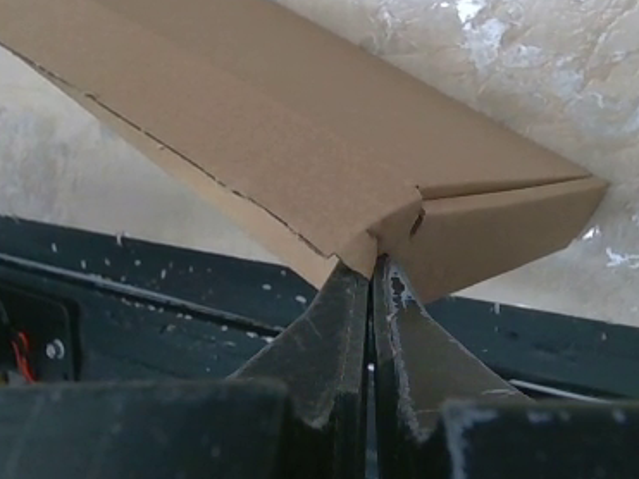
(1) Which has the larger distance to the camera, the paper box near (245, 97) or the surface at (116, 236)?
A: the paper box near (245, 97)
B: the surface at (116, 236)
Solution: B
(2) Please compare the surface at (214, 224) and the surface at (564, 121) and say which is nearer to the camera.
A: the surface at (564, 121)
B: the surface at (214, 224)
Solution: A
(3) Depth estimate for the surface at (99, 376), please.
A: 845 mm
B: 492 mm
Solution: B
(4) depth from camera for the surface at (555, 240)
A: 234 mm
B: 460 mm
Solution: A
